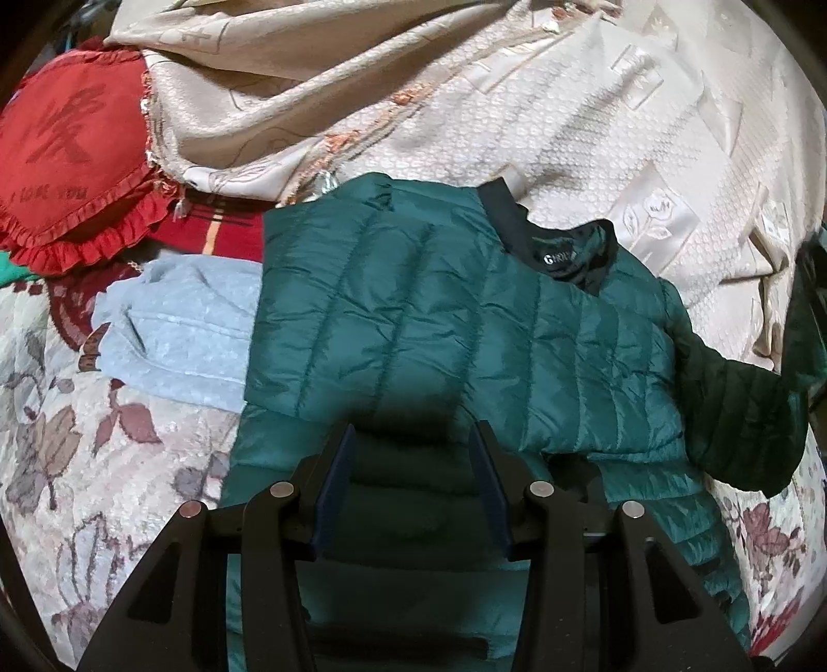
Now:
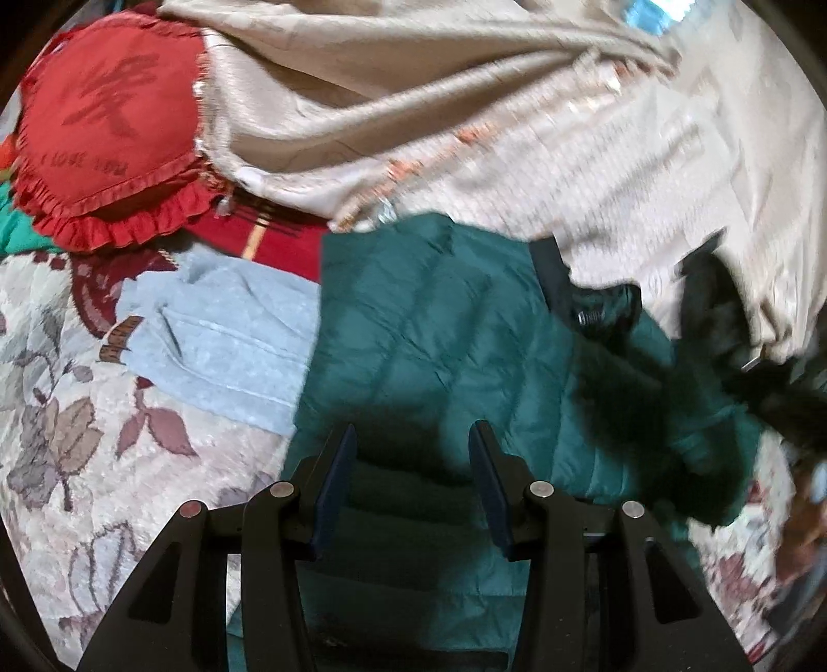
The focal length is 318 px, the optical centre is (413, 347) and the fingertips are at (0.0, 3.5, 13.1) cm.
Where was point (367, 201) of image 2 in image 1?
[308, 176]
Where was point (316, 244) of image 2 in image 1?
[261, 226]
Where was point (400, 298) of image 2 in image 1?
[334, 258]
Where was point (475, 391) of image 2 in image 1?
[422, 340]
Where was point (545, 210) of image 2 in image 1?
[491, 155]
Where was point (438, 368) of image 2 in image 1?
[379, 322]
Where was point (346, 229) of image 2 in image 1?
[288, 206]
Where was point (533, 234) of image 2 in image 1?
[481, 180]
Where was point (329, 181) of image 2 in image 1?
[271, 165]
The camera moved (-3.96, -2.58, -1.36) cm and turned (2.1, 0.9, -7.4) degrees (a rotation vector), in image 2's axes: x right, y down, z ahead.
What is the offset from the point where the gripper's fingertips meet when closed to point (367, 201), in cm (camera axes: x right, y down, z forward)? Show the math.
Match in image 1: (308, 176)
Lens distortion: too large to triangulate
Depth ≈ 28.0 cm
Right of the camera ≈ -4.4 cm
Down from the camera ≈ -14.0 cm
Offset = (right, down, depth) - fingertips = (-4.4, -14.0, 28.0) - (0.0, 3.5, 13.1) = (-4.4, -17.5, 14.9) cm
If I closed now, would that point be between the fingertips? no
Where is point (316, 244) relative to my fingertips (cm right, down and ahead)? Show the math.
Match in image 1: (261, 226)
Lens distortion: too large to triangulate
Depth ≈ 31.2 cm
Right of the camera ≈ -10.3 cm
Down from the camera ≈ -10.8 cm
Offset = (right, down, depth) - fingertips = (-10.3, -10.8, 31.2) - (0.0, 3.5, 13.1) = (-10.3, -14.3, 18.1) cm
If I closed now, would that point be between the fingertips? no
